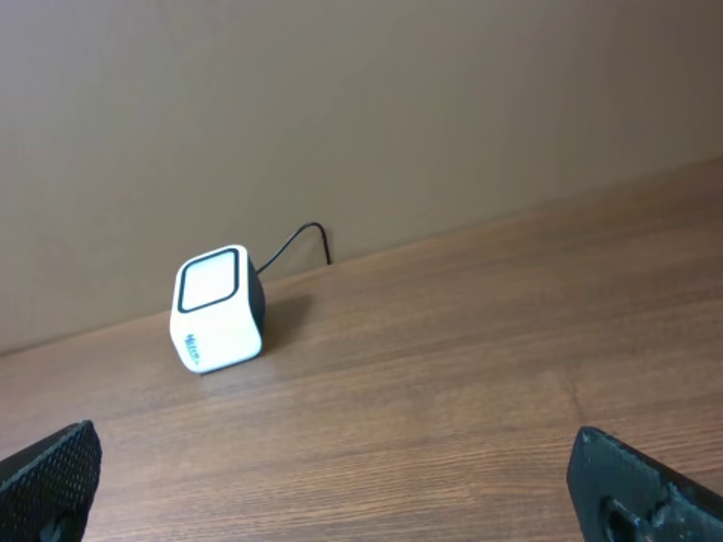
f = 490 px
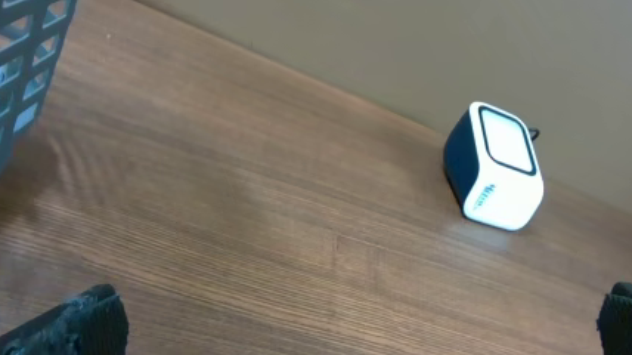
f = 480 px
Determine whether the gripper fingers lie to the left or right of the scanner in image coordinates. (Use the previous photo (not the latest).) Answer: Right.
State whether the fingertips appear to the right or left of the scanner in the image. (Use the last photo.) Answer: Left.
